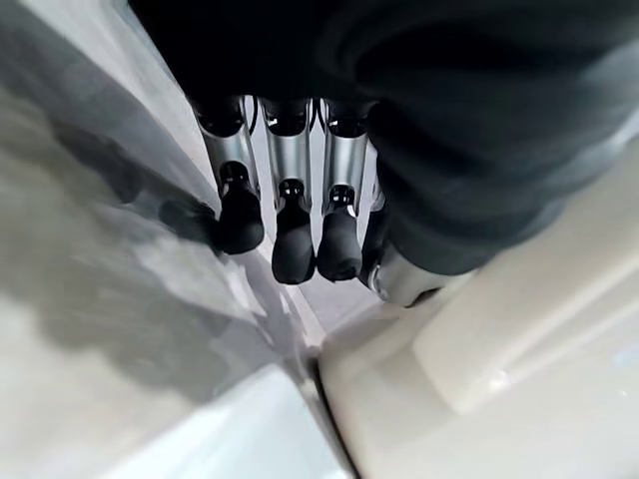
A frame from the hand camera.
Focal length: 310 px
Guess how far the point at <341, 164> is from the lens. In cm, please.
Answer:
approximately 12.5 cm
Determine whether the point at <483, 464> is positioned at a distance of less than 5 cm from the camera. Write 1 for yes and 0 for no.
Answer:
0
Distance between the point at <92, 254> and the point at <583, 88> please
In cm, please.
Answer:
approximately 9.5 cm
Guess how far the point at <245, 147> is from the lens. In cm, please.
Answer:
approximately 12.6 cm
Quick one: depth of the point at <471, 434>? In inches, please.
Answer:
approximately 5.0 in
